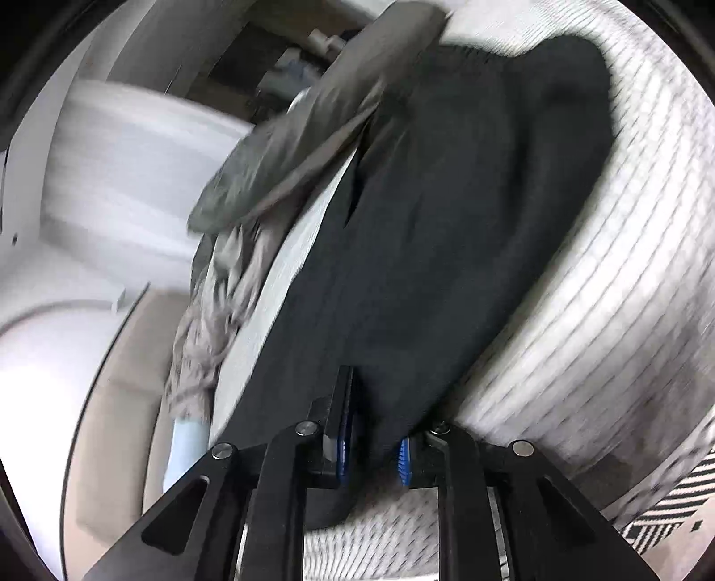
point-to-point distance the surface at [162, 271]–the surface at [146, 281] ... 24 centimetres
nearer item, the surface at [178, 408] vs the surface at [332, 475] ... the surface at [332, 475]
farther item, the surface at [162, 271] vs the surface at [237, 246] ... the surface at [162, 271]
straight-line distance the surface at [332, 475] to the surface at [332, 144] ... 57 centimetres
